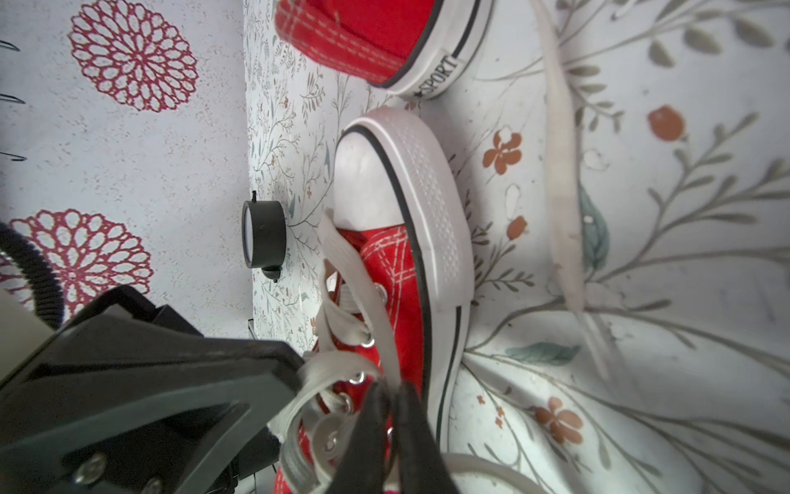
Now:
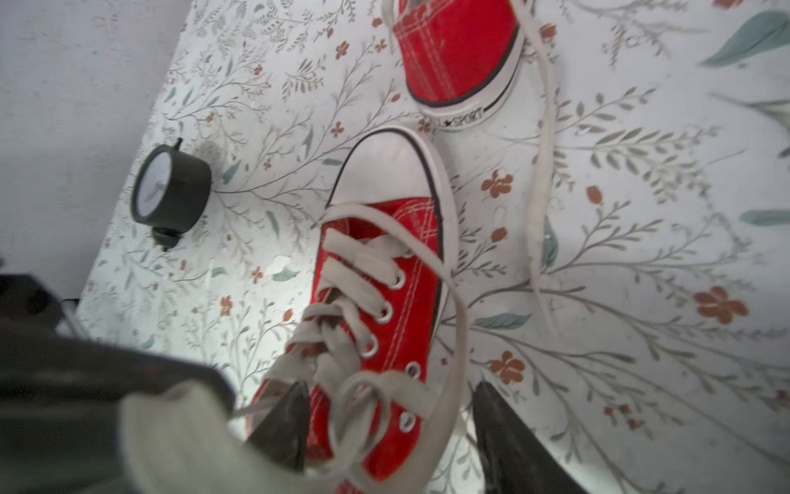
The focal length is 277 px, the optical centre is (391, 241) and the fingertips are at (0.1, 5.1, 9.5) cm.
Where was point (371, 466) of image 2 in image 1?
out of view
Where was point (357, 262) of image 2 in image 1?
[328, 318]
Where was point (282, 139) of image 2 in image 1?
[312, 165]
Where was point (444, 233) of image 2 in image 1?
[426, 266]
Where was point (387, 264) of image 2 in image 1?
[349, 323]
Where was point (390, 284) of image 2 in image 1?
[359, 343]
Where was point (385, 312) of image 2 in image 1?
[358, 373]
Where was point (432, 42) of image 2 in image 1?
[322, 25]
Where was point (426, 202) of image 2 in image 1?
[395, 234]
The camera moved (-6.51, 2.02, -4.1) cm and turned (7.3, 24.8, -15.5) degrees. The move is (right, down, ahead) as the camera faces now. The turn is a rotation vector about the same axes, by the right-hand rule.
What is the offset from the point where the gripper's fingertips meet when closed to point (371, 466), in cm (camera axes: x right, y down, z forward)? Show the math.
Match in image 1: out of view, so can't triangulate
Depth by eye ~ 10.7 cm
Right of the camera ~ -0.8 cm
Down from the camera ~ 8.1 cm
From the fingertips = (right, down, depth) - fingertips = (-0.8, 8.1, 10.7) - (0.1, 5.1, 9.5) = (-0.9, 3.0, 1.2) cm
Would closing now pinch that exact spot? no
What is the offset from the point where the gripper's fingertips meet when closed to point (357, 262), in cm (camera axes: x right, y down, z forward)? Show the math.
Match in image 1: (328, 318)
Lens distortion: small
With the camera's turn undone = (328, 318) rotated by (-7.3, -24.8, 15.5) degrees = (139, 338)
Parallax in x = 139 - 357 = -218 px
Pixels from centre = 139 - 391 = -252 px
Depth = (focal length * move right - pixels from centre * move ahead) / parallax = (277 * (-6.51) - (-252) * (-4.1)) / (-218) = (-1803.27 - 1033.2) / (-218) = -2836.47 / (-218) = 13.0 cm
Right of the camera = (x - centre x) * depth / focal length = (357 - 391) * 13.0 / 277 = -1.6 cm
Down from the camera = (y - centre y) * depth / focal length = (262 - 241) * 13.0 / 277 = 1.0 cm
From the fingertips = (right, down, depth) - fingertips = (-1.6, 1.0, 13.0) - (0.1, 5.1, 9.5) = (-1.7, -4.1, 3.5) cm
Would closing now pinch that exact spot? no
